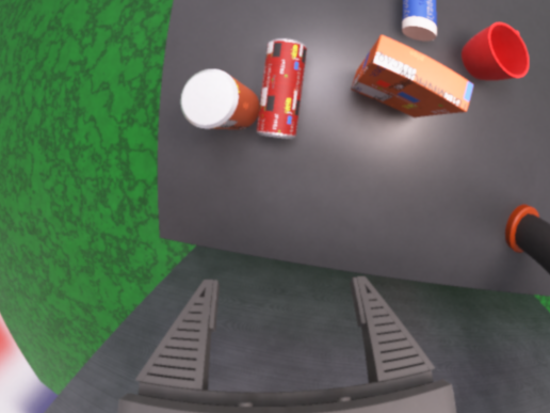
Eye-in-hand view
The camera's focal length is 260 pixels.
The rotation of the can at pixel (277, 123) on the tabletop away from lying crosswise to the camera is 82°.
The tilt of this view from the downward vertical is 17°.
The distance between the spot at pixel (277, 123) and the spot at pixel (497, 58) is 38.2 centimetres.
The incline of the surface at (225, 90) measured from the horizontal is 1°.
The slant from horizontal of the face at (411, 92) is 90°.
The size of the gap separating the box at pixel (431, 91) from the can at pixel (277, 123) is 6.7 centimetres.
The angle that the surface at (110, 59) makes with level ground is 0°.
